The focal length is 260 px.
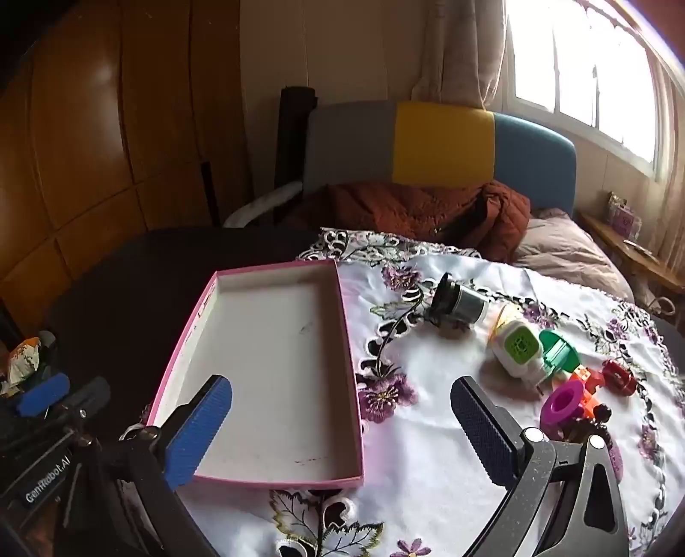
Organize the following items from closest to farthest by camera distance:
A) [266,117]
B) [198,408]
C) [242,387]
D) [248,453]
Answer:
[198,408]
[248,453]
[242,387]
[266,117]

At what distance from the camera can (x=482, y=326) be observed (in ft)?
0.995

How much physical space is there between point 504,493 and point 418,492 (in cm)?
7.8

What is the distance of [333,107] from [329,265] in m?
0.902

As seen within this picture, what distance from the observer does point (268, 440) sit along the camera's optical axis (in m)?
0.196

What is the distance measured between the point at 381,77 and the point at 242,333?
48.46 inches

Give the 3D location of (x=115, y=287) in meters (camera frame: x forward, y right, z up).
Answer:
(0.429, -0.504, 0.027)

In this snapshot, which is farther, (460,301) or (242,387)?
(460,301)

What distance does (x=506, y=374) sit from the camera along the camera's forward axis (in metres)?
0.243

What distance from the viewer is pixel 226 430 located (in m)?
0.202

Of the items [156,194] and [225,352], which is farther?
[156,194]

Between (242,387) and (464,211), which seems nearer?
(242,387)

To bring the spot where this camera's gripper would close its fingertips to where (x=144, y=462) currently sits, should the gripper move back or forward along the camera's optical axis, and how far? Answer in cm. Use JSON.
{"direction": "back", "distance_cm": 8.2}

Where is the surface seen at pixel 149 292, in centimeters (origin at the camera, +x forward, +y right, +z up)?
(40.1, -36.1, 1.4)

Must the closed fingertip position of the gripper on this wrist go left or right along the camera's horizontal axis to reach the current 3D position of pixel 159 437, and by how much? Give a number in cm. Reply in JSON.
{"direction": "left", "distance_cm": 5.8}

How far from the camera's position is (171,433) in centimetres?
6.3

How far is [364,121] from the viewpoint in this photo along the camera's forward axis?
0.841m

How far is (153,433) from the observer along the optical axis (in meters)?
0.061

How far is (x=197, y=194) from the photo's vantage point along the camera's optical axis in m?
1.033

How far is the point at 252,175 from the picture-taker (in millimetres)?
1376

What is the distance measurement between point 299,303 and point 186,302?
0.629ft

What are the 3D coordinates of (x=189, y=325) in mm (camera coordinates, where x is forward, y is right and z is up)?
(280, -183, -31)

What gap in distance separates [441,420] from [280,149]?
4.034ft

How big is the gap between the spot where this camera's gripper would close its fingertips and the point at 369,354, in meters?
0.157

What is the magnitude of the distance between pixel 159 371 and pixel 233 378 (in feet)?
0.360

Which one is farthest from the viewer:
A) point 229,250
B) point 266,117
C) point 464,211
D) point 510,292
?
point 266,117

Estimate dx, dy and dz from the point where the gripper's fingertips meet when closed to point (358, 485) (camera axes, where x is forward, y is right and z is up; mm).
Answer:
(31, 12, -102)
